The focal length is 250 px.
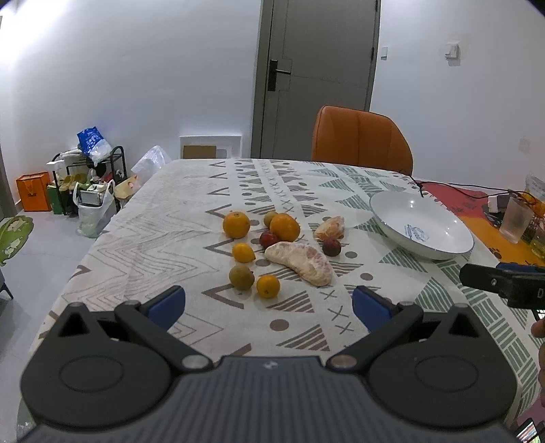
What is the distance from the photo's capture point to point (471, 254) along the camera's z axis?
1.198ft

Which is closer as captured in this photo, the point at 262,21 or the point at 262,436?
the point at 262,436

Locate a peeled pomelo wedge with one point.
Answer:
[301, 261]

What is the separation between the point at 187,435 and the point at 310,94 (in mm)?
1937

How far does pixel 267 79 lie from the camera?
1.571m

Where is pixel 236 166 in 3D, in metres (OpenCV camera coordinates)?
(-0.083, -0.151, 0.610)

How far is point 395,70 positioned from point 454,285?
1648 millimetres

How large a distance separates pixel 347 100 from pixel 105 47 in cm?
190.6

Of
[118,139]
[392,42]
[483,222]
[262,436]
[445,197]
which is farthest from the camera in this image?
[118,139]

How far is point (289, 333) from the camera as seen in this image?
227 millimetres

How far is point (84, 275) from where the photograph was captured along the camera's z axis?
0.819 ft

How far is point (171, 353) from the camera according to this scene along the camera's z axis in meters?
0.061

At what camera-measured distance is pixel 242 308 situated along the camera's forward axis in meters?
0.250

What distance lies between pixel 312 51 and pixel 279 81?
34.7 centimetres

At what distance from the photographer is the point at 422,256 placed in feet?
1.154

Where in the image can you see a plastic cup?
(515,220)

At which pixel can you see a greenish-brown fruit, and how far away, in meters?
[242,277], 0.265 meters

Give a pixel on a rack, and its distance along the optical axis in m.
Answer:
[89,177], 1.547 m

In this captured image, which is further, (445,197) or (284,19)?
(284,19)

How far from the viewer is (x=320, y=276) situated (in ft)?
0.937

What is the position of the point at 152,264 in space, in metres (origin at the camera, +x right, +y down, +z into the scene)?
(-0.146, 0.046, 0.289)
